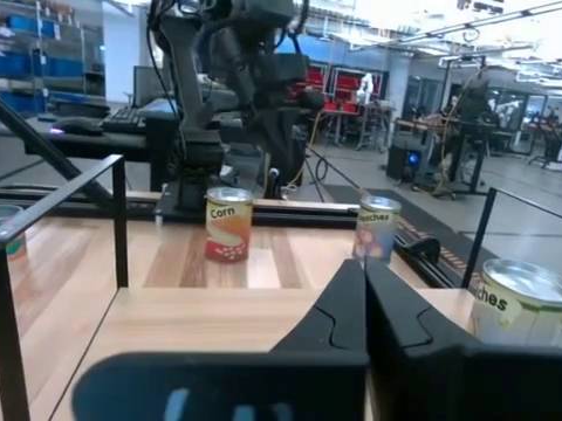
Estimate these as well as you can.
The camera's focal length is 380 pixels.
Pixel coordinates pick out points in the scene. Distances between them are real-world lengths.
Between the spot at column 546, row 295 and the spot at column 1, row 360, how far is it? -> Around 340 millimetres, point to point.
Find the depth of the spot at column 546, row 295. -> Around 263 millimetres.
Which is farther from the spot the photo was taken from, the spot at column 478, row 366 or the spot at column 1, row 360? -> The spot at column 1, row 360 is deeper.
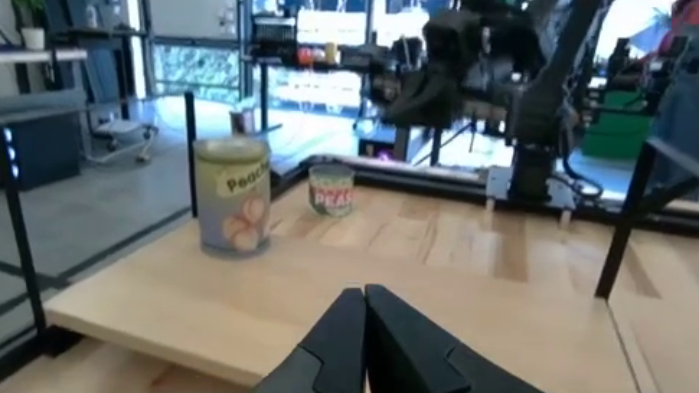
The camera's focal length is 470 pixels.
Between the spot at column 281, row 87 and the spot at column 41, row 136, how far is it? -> Around 2147 millimetres, point to point.
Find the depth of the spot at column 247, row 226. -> Around 402 millimetres.
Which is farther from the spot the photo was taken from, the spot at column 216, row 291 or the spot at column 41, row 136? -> The spot at column 41, row 136 is deeper.
